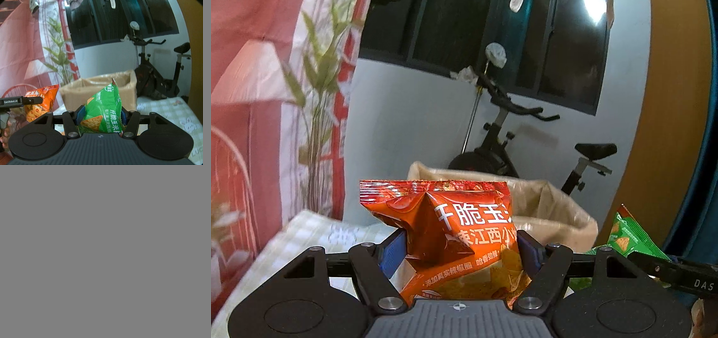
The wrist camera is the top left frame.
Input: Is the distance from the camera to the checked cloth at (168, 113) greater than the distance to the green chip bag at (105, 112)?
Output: Yep
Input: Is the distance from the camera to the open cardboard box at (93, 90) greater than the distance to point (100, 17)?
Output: Nope
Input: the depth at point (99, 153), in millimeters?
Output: About 39 mm
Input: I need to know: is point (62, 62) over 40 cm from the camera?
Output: Yep
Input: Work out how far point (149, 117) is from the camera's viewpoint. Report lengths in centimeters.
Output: About 7.8 cm
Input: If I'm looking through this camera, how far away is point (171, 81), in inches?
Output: About 36.0 in
